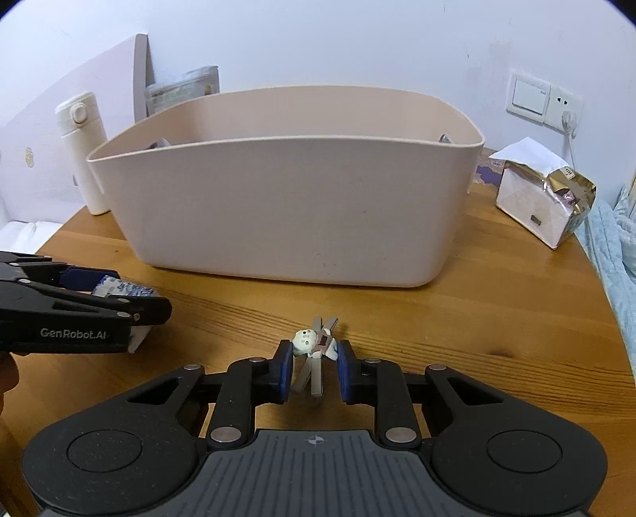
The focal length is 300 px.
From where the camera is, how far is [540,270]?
23.0 cm

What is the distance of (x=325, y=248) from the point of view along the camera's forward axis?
7.32 inches

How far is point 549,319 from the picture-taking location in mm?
189

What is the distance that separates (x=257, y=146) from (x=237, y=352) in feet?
0.418

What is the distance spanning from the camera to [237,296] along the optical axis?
0.222 m

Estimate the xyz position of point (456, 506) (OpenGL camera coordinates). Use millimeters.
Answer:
(24, -38, -35)

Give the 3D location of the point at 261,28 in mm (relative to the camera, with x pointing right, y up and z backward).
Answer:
(-108, 493, -419)

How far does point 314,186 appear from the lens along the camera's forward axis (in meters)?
0.151

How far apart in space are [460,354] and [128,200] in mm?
254

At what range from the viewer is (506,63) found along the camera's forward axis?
34.5 cm

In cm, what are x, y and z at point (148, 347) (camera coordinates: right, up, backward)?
(-12.3, -5.0, -18.9)

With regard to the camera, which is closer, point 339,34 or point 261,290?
point 261,290

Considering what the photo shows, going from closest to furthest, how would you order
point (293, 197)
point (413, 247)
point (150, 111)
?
point (293, 197), point (413, 247), point (150, 111)

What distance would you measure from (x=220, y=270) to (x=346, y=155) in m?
0.134

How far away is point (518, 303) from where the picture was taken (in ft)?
0.671

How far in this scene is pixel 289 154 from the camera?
0.449 feet

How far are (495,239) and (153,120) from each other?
38.2cm

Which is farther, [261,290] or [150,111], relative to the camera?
[150,111]

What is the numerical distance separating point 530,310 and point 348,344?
178 millimetres

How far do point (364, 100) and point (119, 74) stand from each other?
25.10 inches

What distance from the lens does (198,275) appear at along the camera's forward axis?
0.241m

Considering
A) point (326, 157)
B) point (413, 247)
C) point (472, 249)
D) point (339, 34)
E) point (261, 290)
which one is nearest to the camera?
point (326, 157)

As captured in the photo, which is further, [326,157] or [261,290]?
[261,290]
